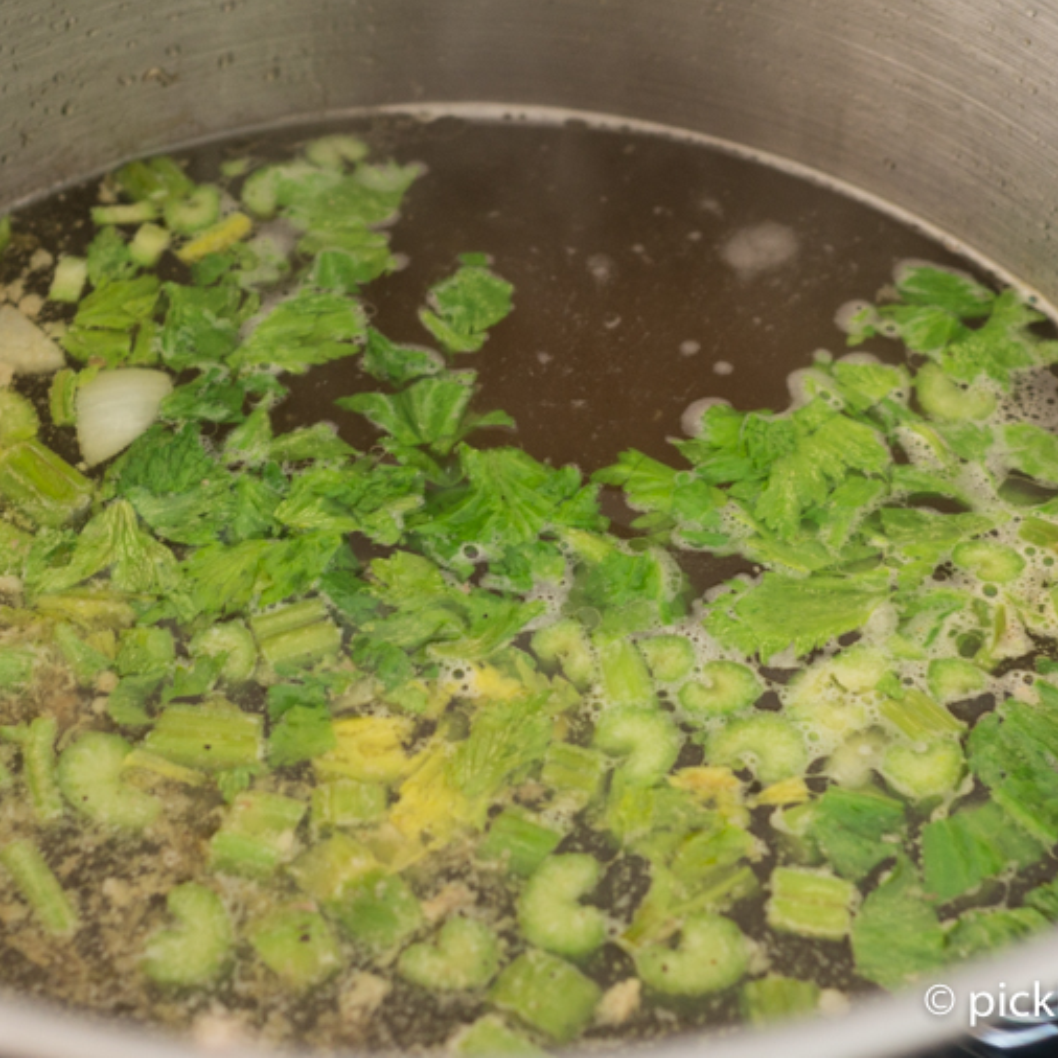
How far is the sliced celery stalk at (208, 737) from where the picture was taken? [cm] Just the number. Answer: 44.4
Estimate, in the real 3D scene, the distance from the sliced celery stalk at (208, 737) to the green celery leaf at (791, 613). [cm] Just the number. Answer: 11.1
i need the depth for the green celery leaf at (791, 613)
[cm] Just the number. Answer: 46.3
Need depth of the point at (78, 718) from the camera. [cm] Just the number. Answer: 44.9
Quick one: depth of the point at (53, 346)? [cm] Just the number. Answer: 51.0
